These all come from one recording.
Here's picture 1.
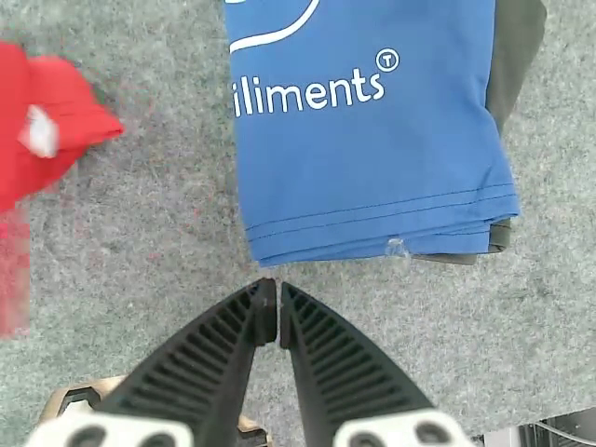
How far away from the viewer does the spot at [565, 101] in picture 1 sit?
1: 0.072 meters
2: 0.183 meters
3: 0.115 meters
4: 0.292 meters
4
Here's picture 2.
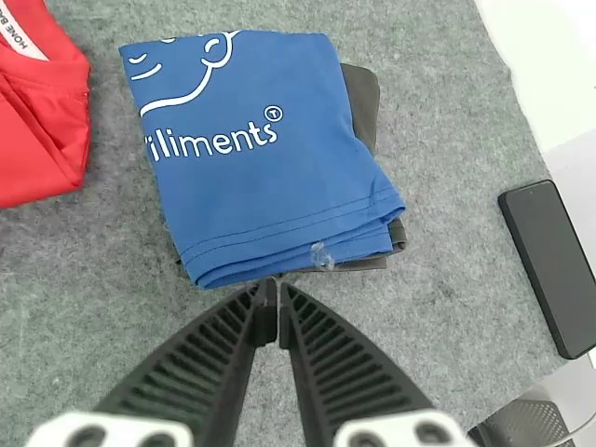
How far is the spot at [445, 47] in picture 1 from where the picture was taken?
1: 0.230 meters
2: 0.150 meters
1
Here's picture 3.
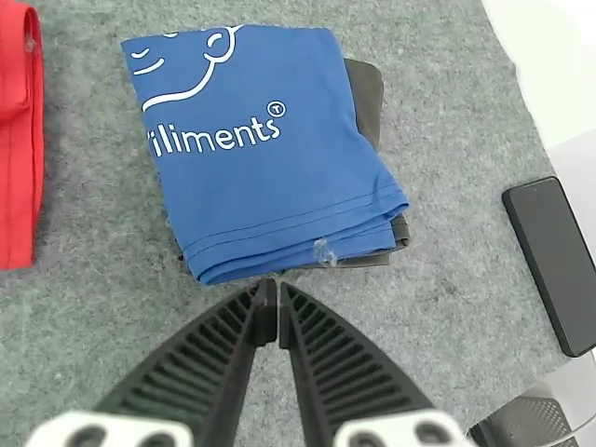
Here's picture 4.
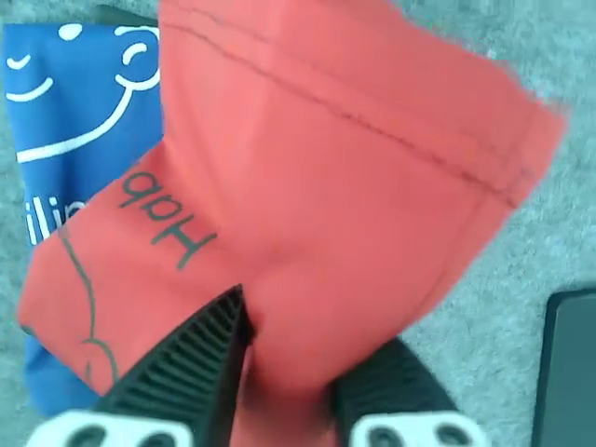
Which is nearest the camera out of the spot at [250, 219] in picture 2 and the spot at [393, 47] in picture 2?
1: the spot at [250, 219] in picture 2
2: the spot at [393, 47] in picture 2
1
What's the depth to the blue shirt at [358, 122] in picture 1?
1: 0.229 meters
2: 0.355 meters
1
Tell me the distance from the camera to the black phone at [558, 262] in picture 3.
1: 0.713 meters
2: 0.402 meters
2
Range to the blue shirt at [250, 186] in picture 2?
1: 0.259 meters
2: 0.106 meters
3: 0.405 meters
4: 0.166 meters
1
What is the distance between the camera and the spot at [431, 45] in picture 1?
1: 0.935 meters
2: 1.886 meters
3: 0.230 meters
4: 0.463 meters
3
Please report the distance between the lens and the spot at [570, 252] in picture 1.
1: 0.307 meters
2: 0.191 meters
1
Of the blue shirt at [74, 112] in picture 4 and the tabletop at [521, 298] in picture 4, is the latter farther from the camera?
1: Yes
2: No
1
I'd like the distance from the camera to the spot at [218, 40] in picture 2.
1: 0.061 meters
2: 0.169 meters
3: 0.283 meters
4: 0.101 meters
3
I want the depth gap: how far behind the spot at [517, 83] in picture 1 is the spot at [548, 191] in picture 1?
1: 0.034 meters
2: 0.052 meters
2
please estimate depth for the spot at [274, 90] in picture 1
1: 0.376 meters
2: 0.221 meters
2
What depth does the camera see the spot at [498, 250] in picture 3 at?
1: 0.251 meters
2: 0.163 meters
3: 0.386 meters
3
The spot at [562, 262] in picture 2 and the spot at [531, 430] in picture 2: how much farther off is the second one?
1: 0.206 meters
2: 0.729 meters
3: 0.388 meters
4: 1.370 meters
3
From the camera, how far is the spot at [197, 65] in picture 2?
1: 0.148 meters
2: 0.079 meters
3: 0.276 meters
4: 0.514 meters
3
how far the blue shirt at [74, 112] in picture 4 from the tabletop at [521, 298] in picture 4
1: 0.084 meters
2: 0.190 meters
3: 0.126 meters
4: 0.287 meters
4
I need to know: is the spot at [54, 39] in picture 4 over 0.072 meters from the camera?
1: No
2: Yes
2
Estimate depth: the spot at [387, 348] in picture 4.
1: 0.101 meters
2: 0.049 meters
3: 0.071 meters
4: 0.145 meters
1
